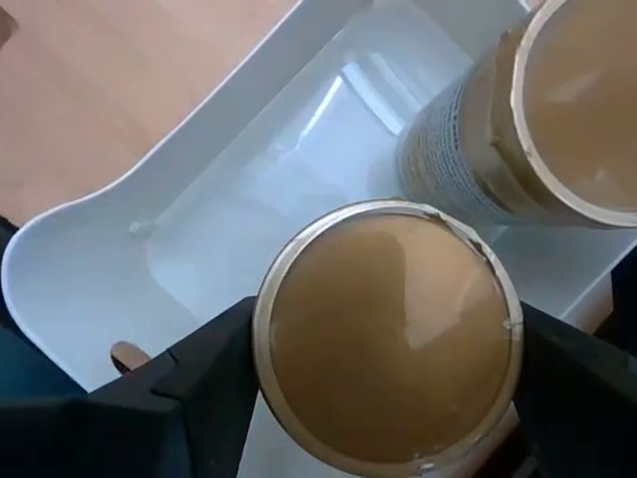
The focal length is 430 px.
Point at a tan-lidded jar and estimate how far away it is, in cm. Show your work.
Pixel: (382, 332)
Edges: (252, 338), (523, 338)
Size in pixels = 523 − 252 = 271 px
True size ≈ 5.6 cm
Distance from the camera = focal length × true size / size in pixels = 430 × 5.6 / 271 = 8.9 cm
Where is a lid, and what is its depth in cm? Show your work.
Pixel: (276, 398)
Edges: (252, 338), (523, 338)
Size in pixels = 523 − 252 = 271 px
True size ≈ 5.6 cm
Distance from the camera = focal length × true size / size in pixels = 430 × 5.6 / 271 = 8.9 cm
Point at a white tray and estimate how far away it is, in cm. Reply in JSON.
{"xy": [89, 252], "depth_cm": 17.1}
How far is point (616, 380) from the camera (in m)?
0.065
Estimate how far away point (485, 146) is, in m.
0.104
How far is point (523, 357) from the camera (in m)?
0.091
